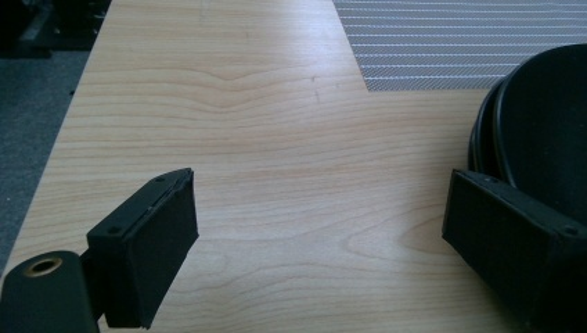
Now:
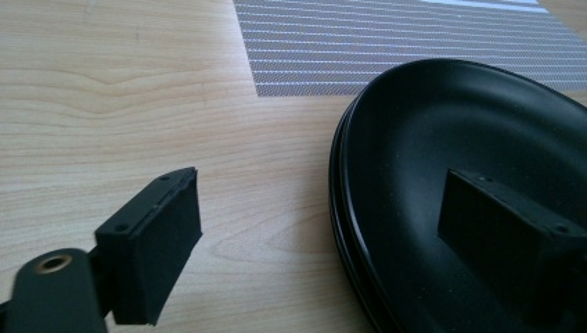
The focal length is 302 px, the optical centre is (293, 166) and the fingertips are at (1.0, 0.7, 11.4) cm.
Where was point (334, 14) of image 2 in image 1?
[439, 6]
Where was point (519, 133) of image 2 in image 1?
out of view
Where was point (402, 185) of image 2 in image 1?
[558, 185]
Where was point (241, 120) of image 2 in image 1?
[355, 114]
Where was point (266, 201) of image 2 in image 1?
[391, 198]
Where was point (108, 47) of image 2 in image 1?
[224, 46]
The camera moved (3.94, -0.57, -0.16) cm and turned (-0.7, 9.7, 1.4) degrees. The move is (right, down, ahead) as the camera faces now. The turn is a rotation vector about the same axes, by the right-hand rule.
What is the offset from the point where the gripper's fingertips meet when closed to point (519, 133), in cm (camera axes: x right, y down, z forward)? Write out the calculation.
In image 1: out of view, so can't triangulate
Depth by eye ≈ 20.0 cm
Right of the camera ≈ 15.2 cm
Down from the camera ≈ -2.2 cm
Offset = (right, down, depth) - fingertips = (15.2, -2.2, 20.0) - (1.0, 0.7, 11.4) = (14.2, -2.9, 8.6) cm
Between the fingers? no
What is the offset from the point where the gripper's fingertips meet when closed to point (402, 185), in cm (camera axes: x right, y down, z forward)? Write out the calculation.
In image 1: (558, 185)
Lens distortion: small
With the camera's turn undone = (558, 185) rotated by (0.7, -9.7, -1.4) degrees = (479, 174)
Disparity in x = 479 - 402 = 77 px
Pixels from centre = 479 - 293 = 186 px
Depth = (focal length * move right - pixels from centre * move ahead) / disparity = (302 * 3.94 - 186 * (-0.16)) / 77 = (1189.88 - (-29.76)) / 77 = 1219.64 / 77 = 15.8 cm
Right of the camera = (x - centre x) * depth / focal length = (402 - 293) * 15.8 / 302 = 5.7 cm
Down from the camera = (y - centre y) * depth / focal length = (185 - 166) * 15.8 / 302 = 1.0 cm
Offset = (right, down, depth) - fingertips = (5.7, 1.0, 15.8) - (1.0, 0.7, 11.4) = (4.7, 0.3, 4.4) cm
Between the fingers? no
